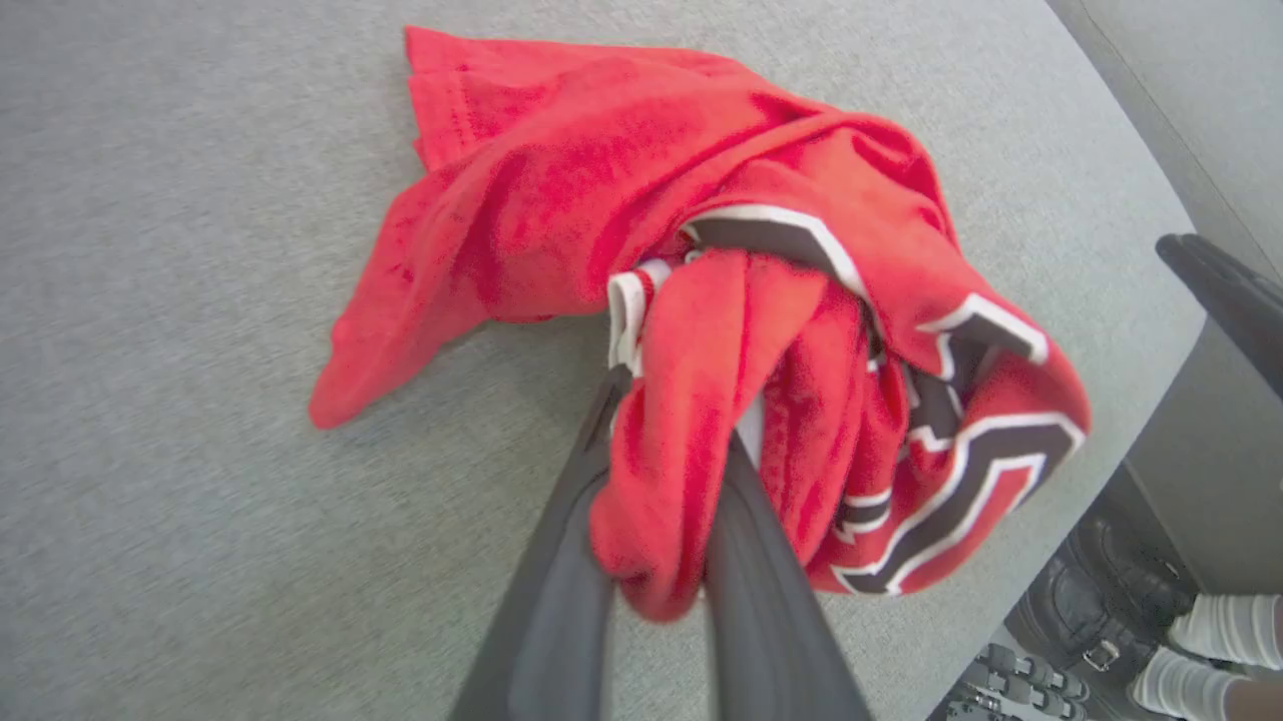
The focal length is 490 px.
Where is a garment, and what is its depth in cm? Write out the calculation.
Position in the image: (601, 201)
Opposite edges: (371, 256), (1082, 440)
Apparent size = √((1082 − 371)² + (440 − 256)²) = 734 px
Real size ≈ 19.9 cm
Depth = focal length × real size ÷ apparent size = 490 × 19.9 ÷ 734 = 13.3 cm
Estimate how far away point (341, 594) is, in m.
0.143
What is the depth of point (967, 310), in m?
0.096
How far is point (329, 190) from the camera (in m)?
0.171
